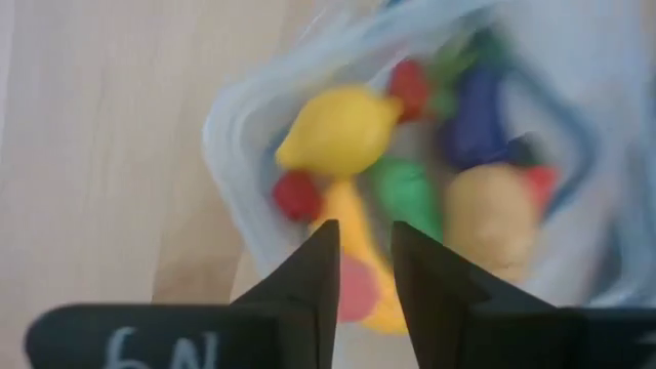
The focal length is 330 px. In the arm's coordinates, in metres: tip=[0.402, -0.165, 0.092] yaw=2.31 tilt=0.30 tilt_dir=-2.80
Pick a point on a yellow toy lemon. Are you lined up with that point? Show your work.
Yellow toy lemon: pixel (338, 130)
Going straight down, the gripper lands at: (333, 209)
Error right in the picture ≈ 0.000 m
Error up in the picture ≈ 0.039 m
Picture right, in the arm's axes = (cos(yaw), sin(yaw)) = (cos(2.31), sin(2.31)) = (-0.674, 0.739)
Picture up, in the arm's axes = (-sin(yaw), cos(yaw)) = (-0.739, -0.674)
Move = error right × picture right + error up × picture up = 0.000 × (-0.674, 0.739) + 0.039 × (-0.739, -0.674) = (-0.029, -0.026) m
Target = tip + move = (0.402, -0.165) + (-0.029, -0.026) = (0.373, -0.191) m
Distance to move = √((-0.029)² + (-0.026)²) = 0.039 m
Lined up (within 0.02 m)? 0.039 ≥ 0.02, so no
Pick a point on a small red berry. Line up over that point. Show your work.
Small red berry: pixel (297, 195)
Going straight down, the gripper lands at: (333, 209)
Error right in the picture ≈ -0.018 m
Error up in the picture ≈ 0.007 m
Picture right, in the arm's axes = (cos(yaw), sin(yaw)) = (cos(2.31), sin(2.31)) = (-0.674, 0.739)
Picture up, in the arm's axes = (-sin(yaw), cos(yaw)) = (-0.739, -0.674)
Move = error right × picture right + error up × picture up = -0.018 × (-0.674, 0.739) + 0.007 × (-0.739, -0.674) = (0.007, -0.018) m
Target = tip + move = (0.402, -0.165) + (0.007, -0.018) = (0.409, -0.183) m
Distance to move = √(0.007² + (-0.018)²) = 0.019 m
Already lined up (within 0.02 m)? 0.019 < 0.02, so yes
